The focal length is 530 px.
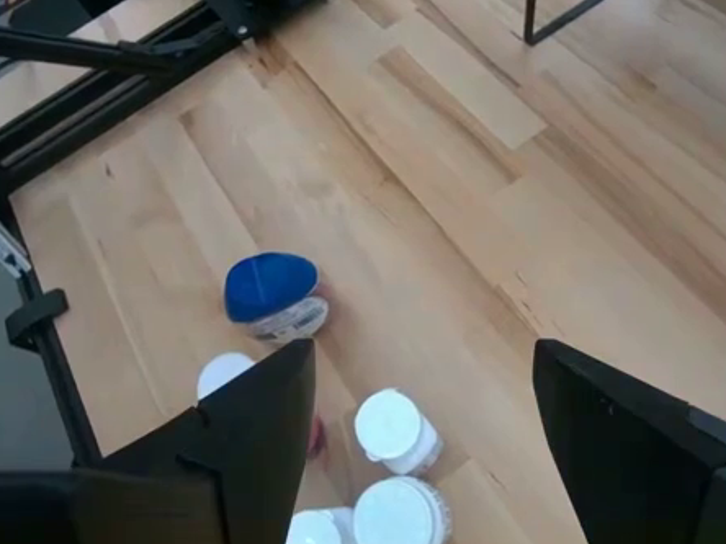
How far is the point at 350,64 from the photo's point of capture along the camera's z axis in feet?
1.807

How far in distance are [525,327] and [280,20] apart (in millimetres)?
438

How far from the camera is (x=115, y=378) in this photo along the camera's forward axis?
46.3cm

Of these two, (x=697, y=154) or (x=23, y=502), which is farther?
(x=697, y=154)

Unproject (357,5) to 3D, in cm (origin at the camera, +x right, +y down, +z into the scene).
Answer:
(-0.6, -29.5, 58.5)

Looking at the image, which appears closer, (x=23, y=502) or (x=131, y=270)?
(x=23, y=502)

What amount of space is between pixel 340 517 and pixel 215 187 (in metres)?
0.338

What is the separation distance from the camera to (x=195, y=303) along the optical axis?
476mm

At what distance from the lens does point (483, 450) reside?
0.374m

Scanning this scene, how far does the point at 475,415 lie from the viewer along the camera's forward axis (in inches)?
15.15

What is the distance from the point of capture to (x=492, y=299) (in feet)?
1.368

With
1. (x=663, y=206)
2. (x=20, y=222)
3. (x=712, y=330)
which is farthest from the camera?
(x=20, y=222)

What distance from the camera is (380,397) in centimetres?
32.1

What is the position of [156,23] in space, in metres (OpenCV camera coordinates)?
(-0.248, -0.299, 0.643)

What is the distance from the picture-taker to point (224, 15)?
1.914ft

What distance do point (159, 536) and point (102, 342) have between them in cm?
48.7

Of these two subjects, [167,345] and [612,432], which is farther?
[167,345]

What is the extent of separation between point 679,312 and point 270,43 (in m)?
0.486

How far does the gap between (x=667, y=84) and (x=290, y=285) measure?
1.238ft

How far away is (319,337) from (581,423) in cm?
35.9

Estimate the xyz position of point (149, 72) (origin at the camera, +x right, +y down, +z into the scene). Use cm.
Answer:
(-22.5, -21.1, 56.6)

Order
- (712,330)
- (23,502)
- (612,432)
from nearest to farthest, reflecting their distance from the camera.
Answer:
(23,502) < (612,432) < (712,330)

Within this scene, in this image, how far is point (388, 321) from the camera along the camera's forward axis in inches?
16.89
